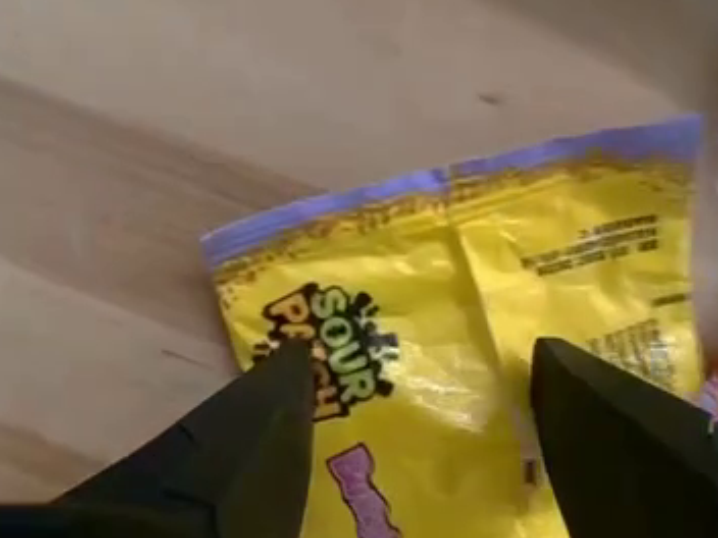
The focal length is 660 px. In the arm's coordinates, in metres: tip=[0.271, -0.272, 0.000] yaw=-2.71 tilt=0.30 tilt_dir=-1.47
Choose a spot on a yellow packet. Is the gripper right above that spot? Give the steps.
Yellow packet: at (449, 375)
Where the gripper would land: (433, 365)
Offset right in the image ≈ 0.003 m
Offset up in the image ≈ -0.001 m
Image right, in the arm's axes = (cos(yaw), sin(yaw)) = (cos(-2.71), sin(-2.71)) = (-0.908, -0.418)
Image up, in the arm's axes = (-sin(yaw), cos(yaw)) = (0.418, -0.908)
Move = offset right · image right + offset up · image up = 0.003 · (-0.908, -0.418) + (-0.001) · (0.418, -0.908) = (-0.003, 0.000) m
Target = tip + move = (0.271, -0.272) + (-0.003, 0.000) = (0.268, -0.272) m
Length of the move = √((-0.003)² + 0.000²) = 0.003 m
Lined up (within 0.02 m)? 0.003 < 0.02, so yes
